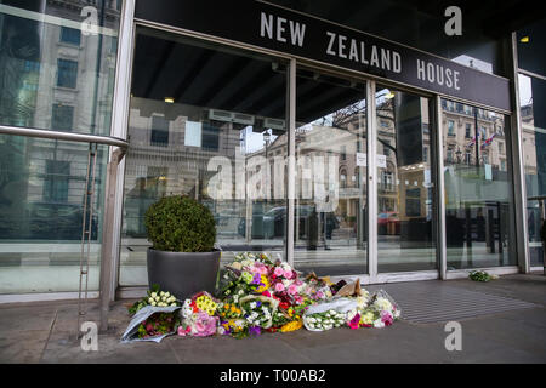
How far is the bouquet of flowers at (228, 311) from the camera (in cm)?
207.4
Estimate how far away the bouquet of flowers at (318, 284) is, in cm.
259.4
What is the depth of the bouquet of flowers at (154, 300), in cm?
208.6
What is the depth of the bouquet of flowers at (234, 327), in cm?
199.4
